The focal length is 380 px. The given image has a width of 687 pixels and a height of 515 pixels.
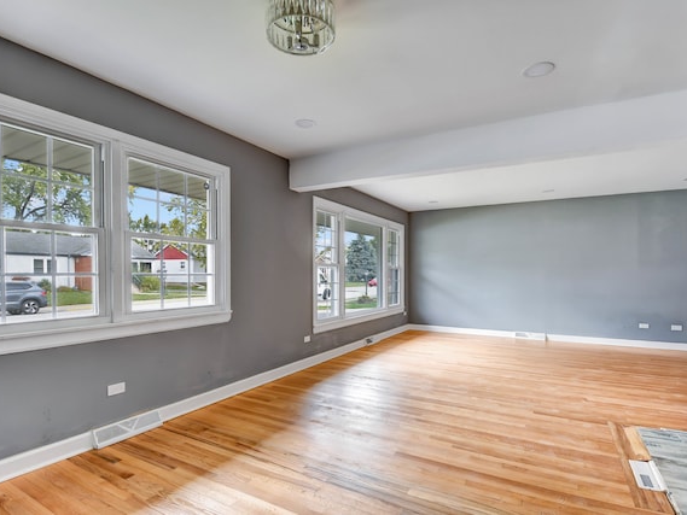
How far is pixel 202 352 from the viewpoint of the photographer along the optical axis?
11.5ft

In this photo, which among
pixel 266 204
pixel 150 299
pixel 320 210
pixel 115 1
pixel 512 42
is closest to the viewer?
pixel 115 1

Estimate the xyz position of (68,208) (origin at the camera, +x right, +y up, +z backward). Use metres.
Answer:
(-1.92, 0.35, -2.60)

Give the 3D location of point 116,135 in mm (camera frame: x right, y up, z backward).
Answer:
(-1705, 915, -2806)

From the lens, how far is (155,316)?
3.07 m

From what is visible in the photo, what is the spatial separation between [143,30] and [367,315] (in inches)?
203

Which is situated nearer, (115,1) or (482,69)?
(115,1)

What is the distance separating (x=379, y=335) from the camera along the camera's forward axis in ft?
22.9

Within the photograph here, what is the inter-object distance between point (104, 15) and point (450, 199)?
6.00m

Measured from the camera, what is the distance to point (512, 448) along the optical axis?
2751 millimetres

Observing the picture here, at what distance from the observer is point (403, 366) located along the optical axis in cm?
511

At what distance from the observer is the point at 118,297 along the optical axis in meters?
2.81

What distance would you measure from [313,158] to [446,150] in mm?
1547

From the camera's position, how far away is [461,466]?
8.13 ft

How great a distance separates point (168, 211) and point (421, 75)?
2.34 metres

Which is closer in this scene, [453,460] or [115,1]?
[115,1]

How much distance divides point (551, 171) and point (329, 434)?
439cm

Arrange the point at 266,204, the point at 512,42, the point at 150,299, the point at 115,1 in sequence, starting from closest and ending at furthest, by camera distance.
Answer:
the point at 115,1 → the point at 512,42 → the point at 150,299 → the point at 266,204

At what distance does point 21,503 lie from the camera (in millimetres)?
1992

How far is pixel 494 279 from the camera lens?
25.0 ft

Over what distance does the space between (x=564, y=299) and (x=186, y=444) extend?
6.79m

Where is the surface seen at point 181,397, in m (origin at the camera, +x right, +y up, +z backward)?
(-1.42, -1.23, -3.30)

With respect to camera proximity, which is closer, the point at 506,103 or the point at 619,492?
the point at 619,492
